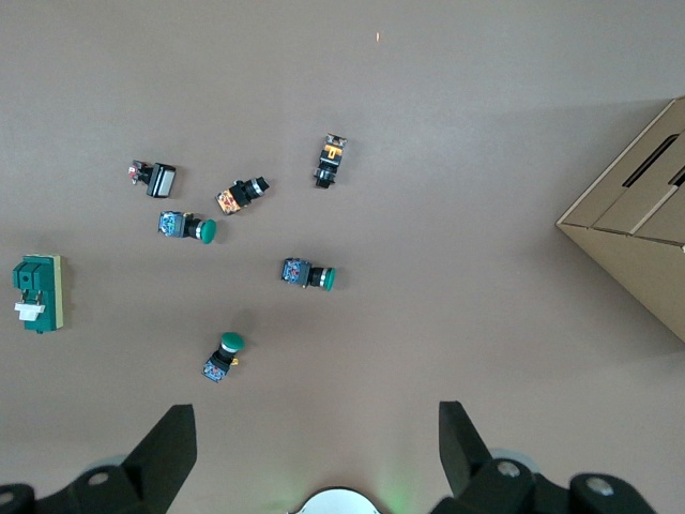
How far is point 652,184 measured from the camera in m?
0.496

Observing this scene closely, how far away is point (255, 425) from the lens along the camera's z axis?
707 mm

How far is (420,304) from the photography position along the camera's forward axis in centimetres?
66.2

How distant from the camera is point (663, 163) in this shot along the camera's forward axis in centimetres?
50.6

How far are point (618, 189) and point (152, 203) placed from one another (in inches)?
26.59

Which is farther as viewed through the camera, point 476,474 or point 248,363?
point 248,363

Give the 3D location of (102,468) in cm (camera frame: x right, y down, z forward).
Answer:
(-6.3, 5.4, 10.6)

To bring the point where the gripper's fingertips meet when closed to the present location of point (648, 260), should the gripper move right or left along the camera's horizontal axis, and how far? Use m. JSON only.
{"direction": "right", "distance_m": 0.361}

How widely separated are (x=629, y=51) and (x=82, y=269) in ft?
2.933

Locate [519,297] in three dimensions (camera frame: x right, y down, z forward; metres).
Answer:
(0.278, 0.061, 0.657)

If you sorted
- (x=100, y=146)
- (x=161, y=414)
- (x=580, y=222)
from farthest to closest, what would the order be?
(x=161, y=414) → (x=100, y=146) → (x=580, y=222)

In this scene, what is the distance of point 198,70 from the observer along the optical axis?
0.608 m

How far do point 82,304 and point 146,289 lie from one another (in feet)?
0.366

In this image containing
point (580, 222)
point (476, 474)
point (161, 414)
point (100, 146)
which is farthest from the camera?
point (161, 414)

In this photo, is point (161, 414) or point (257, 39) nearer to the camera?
point (257, 39)

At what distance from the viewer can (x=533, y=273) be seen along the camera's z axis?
0.650 metres

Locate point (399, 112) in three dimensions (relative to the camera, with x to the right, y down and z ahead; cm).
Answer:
(8.1, -21.6, 61.2)

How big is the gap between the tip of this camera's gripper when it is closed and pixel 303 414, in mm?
578

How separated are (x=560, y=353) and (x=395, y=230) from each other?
34.0cm

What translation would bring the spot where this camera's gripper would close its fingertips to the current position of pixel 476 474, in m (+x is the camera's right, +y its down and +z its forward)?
(0.045, -0.003, -0.056)

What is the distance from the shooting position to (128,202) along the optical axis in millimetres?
643

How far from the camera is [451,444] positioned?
0.437ft

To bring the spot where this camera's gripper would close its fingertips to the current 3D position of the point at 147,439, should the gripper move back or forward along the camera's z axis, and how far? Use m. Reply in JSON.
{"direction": "back", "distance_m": 0.041}

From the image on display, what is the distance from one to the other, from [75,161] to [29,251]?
168mm

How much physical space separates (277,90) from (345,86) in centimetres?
10.0

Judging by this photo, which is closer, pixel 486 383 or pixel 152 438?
pixel 152 438

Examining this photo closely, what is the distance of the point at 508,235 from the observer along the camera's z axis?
640 millimetres
